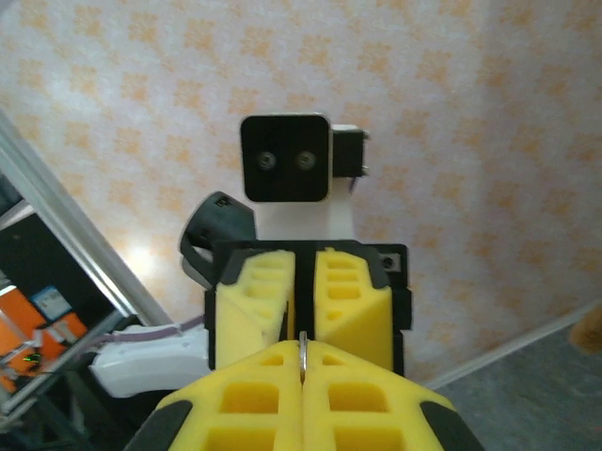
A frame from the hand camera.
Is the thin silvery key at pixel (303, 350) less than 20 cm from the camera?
yes
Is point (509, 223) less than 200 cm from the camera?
yes
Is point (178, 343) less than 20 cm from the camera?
no
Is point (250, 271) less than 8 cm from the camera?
no
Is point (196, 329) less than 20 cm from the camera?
no
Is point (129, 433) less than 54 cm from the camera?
yes
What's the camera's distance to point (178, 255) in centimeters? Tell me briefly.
In this image, the depth of point (178, 255) is roughly 70.2 cm.
